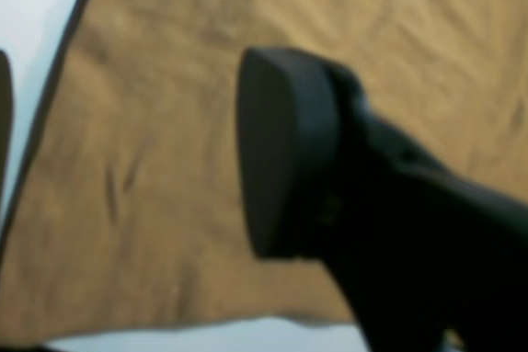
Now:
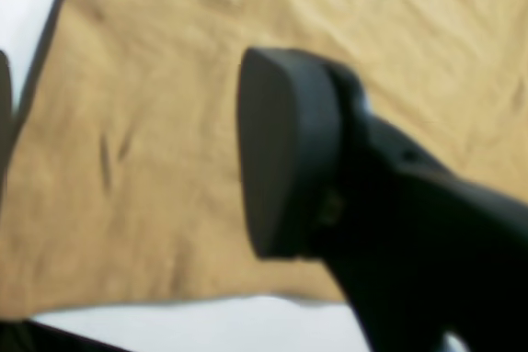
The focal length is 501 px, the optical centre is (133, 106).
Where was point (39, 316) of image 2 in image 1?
[50, 342]
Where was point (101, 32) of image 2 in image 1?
[105, 72]
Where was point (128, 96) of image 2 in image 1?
[132, 131]
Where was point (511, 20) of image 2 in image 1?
[508, 42]
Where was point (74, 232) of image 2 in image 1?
[82, 261]
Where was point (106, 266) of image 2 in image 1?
[113, 292]
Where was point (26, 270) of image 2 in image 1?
[37, 298]
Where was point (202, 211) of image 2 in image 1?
[205, 238]
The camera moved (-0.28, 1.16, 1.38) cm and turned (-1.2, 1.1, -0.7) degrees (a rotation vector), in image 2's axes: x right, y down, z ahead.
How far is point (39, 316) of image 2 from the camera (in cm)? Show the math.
Match in image 1: (50, 342)
Lens distortion: small
Corrected for the turn = (50, 342) rotated by (1.2, -1.1, 0.7) degrees = (38, 329)
Shift in y = 329 - 316 = 13 px
Pixels from centre = 329 - 106 = 223 px
Depth = (focal length * move down - pixels from centre * move ahead) / shift = (501 * 1.16 - 223 * 1.38) / 13 = (581.16 - 307.74) / 13 = 273.42 / 13 = 21.0 cm
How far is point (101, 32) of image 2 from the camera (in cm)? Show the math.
Match in image 1: (105, 72)
Lens distortion: small
Corrected for the turn = (105, 72) rotated by (1.2, -1.1, 0.7) degrees = (96, 61)
Shift in y = 61 - 32 = 29 px
Pixels from centre = 61 - 106 = -45 px
Depth = (focal length * move down - pixels from centre * move ahead) / shift = (501 * 1.16 - (-45) * 1.38) / 29 = (581.16 - (-62.1)) / 29 = 643.26 / 29 = 22.2 cm
